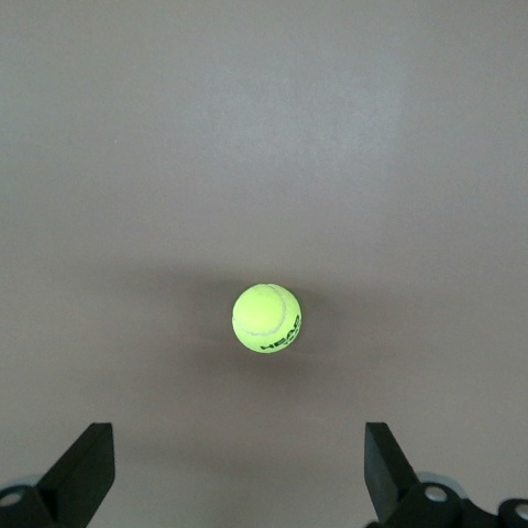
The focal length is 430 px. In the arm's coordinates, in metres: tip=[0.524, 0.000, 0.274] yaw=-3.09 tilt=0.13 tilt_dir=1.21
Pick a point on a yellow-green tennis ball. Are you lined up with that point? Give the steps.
Yellow-green tennis ball: at (267, 310)
Spot straight below the gripper: (270, 275)
Error right in the image ≈ -0.001 m
Error up in the image ≈ -0.022 m
Image right, in the arm's axes = (cos(yaw), sin(yaw)) = (cos(-3.09), sin(-3.09)) = (-0.999, -0.052)
Image up, in the arm's axes = (-sin(yaw), cos(yaw)) = (0.052, -0.999)
Move = error right · image right + error up · image up = -0.001 · (-0.999, -0.052) + (-0.022) · (0.052, -0.999) = (0.000, 0.022) m
Goal = tip + move = (0.524, 0.000) + (0.000, 0.022) = (0.524, 0.022) m
Length of the move = √(0.000² + 0.022²) = 0.022 m
Lined up (within 0.02 m)? 0.022 ≥ 0.02, so no
